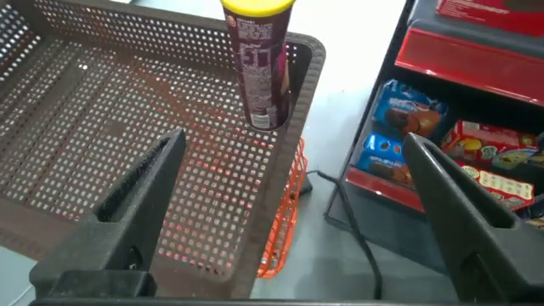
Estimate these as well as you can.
Guess how far point (91, 227) is from the lens. (Unit: metres) No need to be exact. Leave out the unit.
=> 0.08
What's the distance to point (19, 152) from the camera position? (Unit: metres) No need to be exact. Leave out the unit.
=> 0.42
From the camera's point of view, is the can near (259, 68) more than 0.4 m away? Return a boolean.
=> False
